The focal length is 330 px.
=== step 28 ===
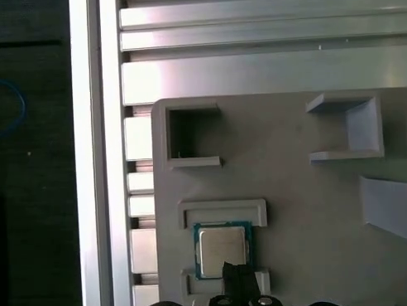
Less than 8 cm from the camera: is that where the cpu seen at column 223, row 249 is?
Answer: No.
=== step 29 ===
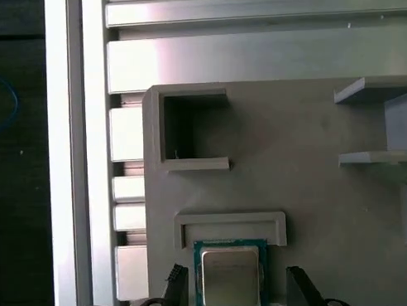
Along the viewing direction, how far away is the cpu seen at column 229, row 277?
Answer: Around 16.5 cm.
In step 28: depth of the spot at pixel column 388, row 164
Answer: Approximately 21.7 cm.
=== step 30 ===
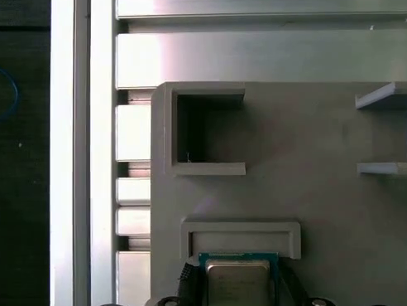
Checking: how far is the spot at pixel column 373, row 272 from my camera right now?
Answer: About 16.4 cm.
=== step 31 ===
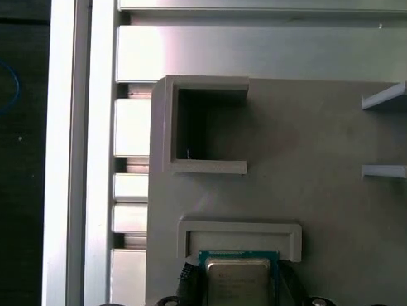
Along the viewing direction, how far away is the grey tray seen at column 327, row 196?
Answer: Roughly 16.2 cm.
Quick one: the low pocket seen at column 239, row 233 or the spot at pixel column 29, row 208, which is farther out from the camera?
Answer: The more distant is the spot at pixel column 29, row 208.
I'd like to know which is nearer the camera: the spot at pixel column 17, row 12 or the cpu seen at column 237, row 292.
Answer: Closer: the cpu seen at column 237, row 292
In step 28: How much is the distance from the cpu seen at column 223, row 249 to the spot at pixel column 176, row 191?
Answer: approx 5.0 cm
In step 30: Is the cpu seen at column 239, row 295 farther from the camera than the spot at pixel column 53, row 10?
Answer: No.
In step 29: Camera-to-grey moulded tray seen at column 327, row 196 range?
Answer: 17.7 cm.
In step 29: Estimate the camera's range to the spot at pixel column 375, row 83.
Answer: Estimated at 13.9 cm.
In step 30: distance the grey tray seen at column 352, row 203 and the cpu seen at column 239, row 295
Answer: Just about 7.4 cm.
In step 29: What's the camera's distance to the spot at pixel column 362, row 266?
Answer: It's about 17.5 cm away.
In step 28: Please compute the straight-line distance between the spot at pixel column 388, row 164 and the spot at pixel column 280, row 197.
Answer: It comes to 7.7 cm.
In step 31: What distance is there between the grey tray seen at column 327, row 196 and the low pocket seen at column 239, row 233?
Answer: Somewhere around 4.8 cm.
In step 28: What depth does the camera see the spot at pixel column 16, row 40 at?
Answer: That's 114.4 cm.
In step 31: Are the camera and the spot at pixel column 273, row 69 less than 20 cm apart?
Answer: Yes.
